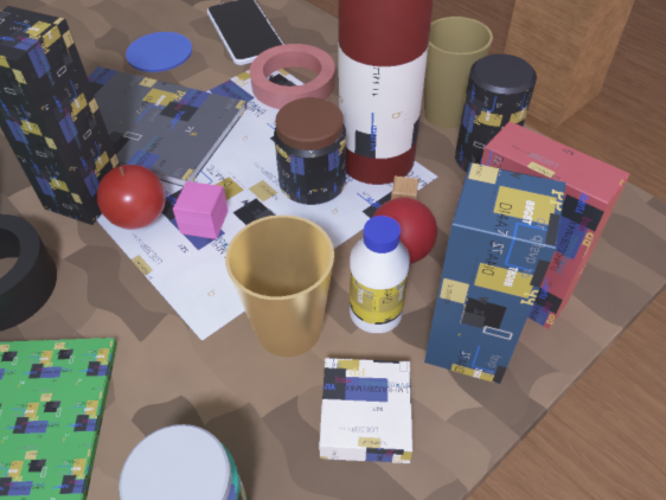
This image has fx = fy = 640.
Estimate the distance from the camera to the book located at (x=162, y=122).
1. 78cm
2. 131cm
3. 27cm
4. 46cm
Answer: 1. 78cm
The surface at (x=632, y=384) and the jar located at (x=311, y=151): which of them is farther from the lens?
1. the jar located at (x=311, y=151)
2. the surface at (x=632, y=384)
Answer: 2. the surface at (x=632, y=384)
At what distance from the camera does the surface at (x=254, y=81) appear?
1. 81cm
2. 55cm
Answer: 1. 81cm
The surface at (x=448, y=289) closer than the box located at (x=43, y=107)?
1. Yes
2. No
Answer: 1. Yes
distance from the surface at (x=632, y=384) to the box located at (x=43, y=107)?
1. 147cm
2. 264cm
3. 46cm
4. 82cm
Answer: 1. 147cm
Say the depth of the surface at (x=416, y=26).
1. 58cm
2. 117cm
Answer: 1. 58cm
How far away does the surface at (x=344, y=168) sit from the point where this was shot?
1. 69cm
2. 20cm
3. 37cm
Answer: 1. 69cm
